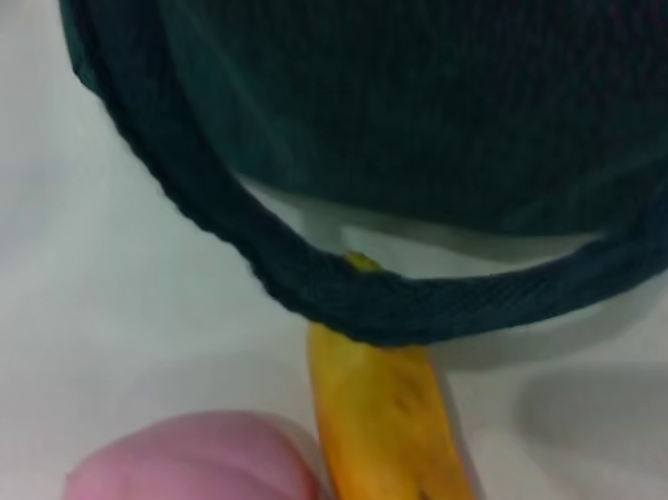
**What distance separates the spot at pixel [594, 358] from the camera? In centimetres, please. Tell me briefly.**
26.3 centimetres or so.

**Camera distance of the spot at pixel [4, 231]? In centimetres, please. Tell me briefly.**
I'd estimate 27.4 centimetres.

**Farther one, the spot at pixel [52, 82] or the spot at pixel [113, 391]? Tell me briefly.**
The spot at pixel [52, 82] is deeper.

